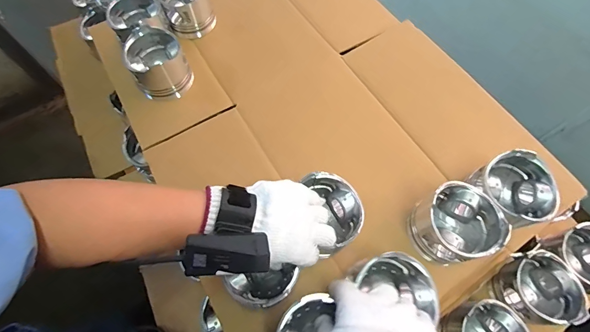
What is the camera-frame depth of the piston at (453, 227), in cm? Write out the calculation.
Opposite edges: (408, 226), (511, 227)
Actual size across the view: about 13.2 cm
Size in pixels = sqrt((511 - 408)^2 + (227 - 226)^2) = 103 px
Focal length: about 340 px
Depth = focal length * actual size / size in pixels = 340 * 13.2 / 103 = 43.6 cm
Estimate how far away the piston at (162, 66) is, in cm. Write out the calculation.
Opposite edges: (156, 27), (156, 98)
Actual size across the view: about 11.9 cm
Size in pixels = 98 - 27 = 71 px
Depth = focal length * actual size / size in pixels = 340 * 11.9 / 71 = 57.0 cm
